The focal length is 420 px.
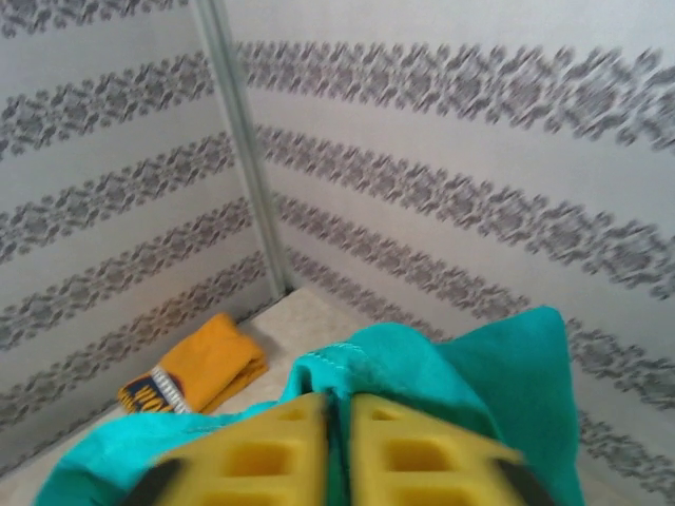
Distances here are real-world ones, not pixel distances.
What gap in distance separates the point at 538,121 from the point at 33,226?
2.233ft

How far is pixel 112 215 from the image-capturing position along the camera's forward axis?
678 mm

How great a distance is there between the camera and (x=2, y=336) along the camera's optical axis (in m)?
0.632

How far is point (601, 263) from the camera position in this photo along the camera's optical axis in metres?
0.400

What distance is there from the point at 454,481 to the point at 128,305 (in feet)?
2.628

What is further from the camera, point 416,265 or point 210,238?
point 210,238

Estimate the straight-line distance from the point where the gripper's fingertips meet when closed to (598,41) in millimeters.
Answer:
364

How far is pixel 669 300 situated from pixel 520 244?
5.59 inches

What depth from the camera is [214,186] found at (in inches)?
30.85

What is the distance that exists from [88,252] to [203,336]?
253mm

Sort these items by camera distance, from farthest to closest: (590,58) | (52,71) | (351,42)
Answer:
(52,71), (351,42), (590,58)

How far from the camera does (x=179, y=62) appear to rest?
0.662 m

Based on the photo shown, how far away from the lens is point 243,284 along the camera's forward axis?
91.5 centimetres

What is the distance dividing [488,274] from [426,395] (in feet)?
1.487

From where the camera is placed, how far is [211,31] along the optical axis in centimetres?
65.9

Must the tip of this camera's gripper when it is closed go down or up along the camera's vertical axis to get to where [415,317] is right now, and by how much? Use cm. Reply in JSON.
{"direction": "down", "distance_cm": 6.3}

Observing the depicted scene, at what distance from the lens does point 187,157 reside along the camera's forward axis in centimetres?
72.9

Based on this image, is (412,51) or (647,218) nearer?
(647,218)

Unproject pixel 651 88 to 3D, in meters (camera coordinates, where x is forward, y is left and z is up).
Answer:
(0.308, -0.235, 0.127)

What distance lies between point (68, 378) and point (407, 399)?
820mm

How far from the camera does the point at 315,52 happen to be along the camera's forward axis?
55.2 centimetres

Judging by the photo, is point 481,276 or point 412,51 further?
point 481,276

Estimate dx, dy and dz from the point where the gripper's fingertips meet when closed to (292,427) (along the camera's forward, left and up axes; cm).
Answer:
(-1.7, 0.9, 0.4)

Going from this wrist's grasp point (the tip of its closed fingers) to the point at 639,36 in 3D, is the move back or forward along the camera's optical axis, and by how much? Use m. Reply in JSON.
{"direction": "forward", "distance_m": 0.206}

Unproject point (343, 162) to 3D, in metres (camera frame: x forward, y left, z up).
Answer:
(0.624, -0.008, 0.142)

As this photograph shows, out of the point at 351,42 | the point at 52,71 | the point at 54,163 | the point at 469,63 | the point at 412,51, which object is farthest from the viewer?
the point at 54,163

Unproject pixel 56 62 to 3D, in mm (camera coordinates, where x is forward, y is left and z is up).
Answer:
(558, 382, 265)
